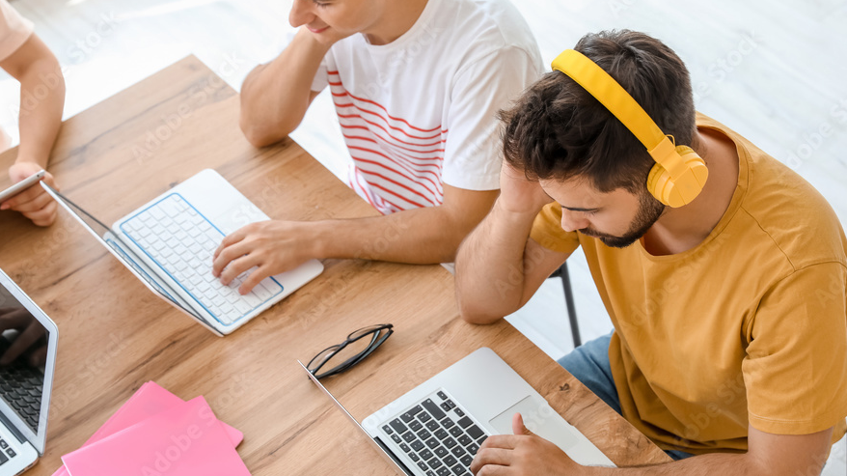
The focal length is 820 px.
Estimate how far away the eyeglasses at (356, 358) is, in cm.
135.0
